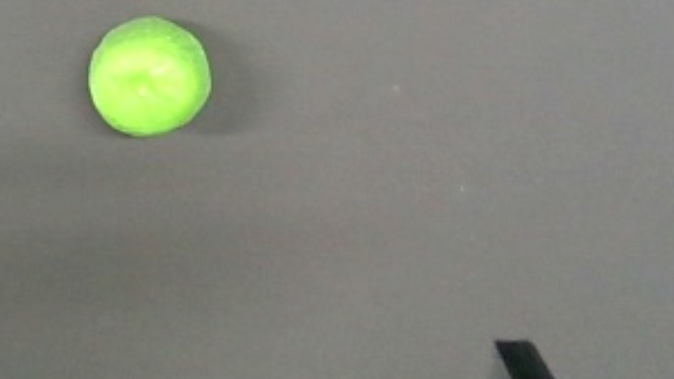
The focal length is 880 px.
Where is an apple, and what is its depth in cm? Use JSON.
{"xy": [150, 78], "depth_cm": 52.8}
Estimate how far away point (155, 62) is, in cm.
52.9
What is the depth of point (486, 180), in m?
0.612
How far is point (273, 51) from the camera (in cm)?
59.4
